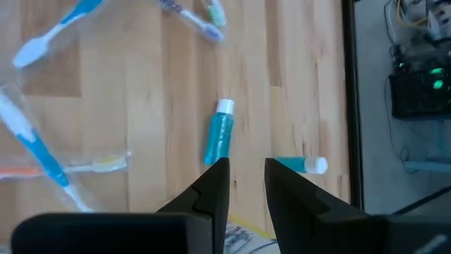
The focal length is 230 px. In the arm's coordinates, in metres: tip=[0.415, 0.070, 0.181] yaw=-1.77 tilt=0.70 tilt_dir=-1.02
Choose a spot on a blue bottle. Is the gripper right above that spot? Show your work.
Blue bottle: at (221, 125)
Spot straight below the gripper: (149, 155)
Offset right in the picture ≈ 0.086 m
Offset up in the picture ≈ 0.039 m
Picture right, in the arm's axes = (cos(yaw), sin(yaw)) = (cos(-1.77), sin(-1.77)) = (-0.198, -0.980)
Picture up, in the arm's axes = (-sin(yaw), cos(yaw)) = (0.980, -0.198)
Move = offset right × picture right + offset up × picture up = 0.086 × (-0.198, -0.980) + 0.039 × (0.980, -0.198) = (0.021, -0.092) m
Goal = tip + move = (0.415, 0.070) + (0.021, -0.092) = (0.436, -0.022) m
Length of the move = √(0.021² + (-0.092)²) = 0.094 m
Lined up (within 0.02 m)? 0.094 ≥ 0.02, so no
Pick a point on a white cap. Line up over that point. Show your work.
White cap: at (315, 163)
Spot straight below the gripper: (149, 155)
Offset right in the picture ≈ 0.192 m
Offset up in the picture ≈ -0.009 m
Picture right, in the arm's axes = (cos(yaw), sin(yaw)) = (cos(-1.77), sin(-1.77)) = (-0.198, -0.980)
Picture up, in the arm's axes = (-sin(yaw), cos(yaw)) = (0.980, -0.198)
Move = offset right × picture right + offset up × picture up = 0.192 × (-0.198, -0.980) + (-0.009) × (0.980, -0.198) = (-0.047, -0.186) m
Goal = tip + move = (0.415, 0.070) + (-0.047, -0.186) = (0.368, -0.116) m
Length of the move = √((-0.047)² + (-0.186)²) = 0.192 m
Lined up to begin with (within 0.02 m)? 0.192 ≥ 0.02, so no
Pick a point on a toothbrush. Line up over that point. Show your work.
Toothbrush: at (33, 50)
Spot straight below the gripper: (149, 155)
Offset right in the picture ≈ -0.112 m
Offset up in the picture ≈ 0.096 m
Picture right, in the arm's axes = (cos(yaw), sin(yaw)) = (cos(-1.77), sin(-1.77)) = (-0.198, -0.980)
Picture up, in the arm's axes = (-sin(yaw), cos(yaw)) = (0.980, -0.198)
Move = offset right × picture right + offset up × picture up = -0.112 × (-0.198, -0.980) + 0.096 × (0.980, -0.198) = (0.116, 0.091) m
Goal = tip + move = (0.415, 0.070) + (0.116, 0.091) = (0.531, 0.161) m
Length of the move = √(0.116² + 0.091²) = 0.147 m
Lined up to begin with (within 0.02 m)? 0.147 ≥ 0.02, so no
